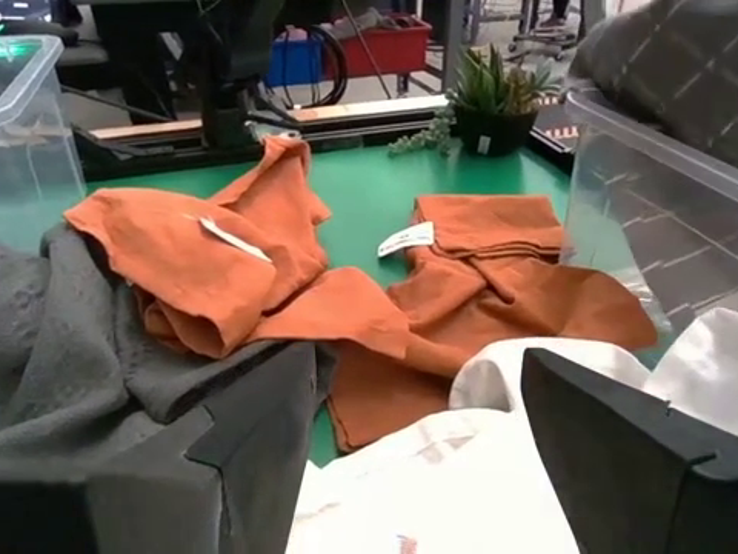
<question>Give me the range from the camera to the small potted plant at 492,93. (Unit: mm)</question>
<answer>about 553 mm</answer>
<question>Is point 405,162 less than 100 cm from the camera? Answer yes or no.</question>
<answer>yes</answer>
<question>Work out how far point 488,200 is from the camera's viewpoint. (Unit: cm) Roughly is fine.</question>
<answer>about 46 cm</answer>
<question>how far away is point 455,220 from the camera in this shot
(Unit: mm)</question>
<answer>about 449 mm</answer>
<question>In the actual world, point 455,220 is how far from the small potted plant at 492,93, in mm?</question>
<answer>about 196 mm</answer>
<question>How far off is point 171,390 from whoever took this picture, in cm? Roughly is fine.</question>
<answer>about 26 cm</answer>
